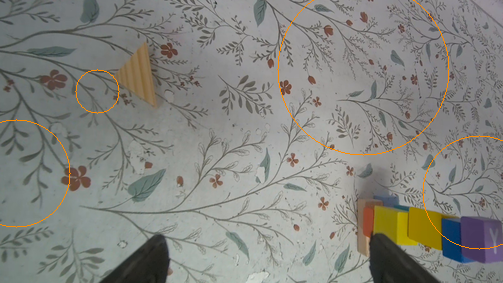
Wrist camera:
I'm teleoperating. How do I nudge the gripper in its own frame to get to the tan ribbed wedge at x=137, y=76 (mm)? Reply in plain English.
Estimate: 112 mm to the left, 40 mm up and 122 mm forward.

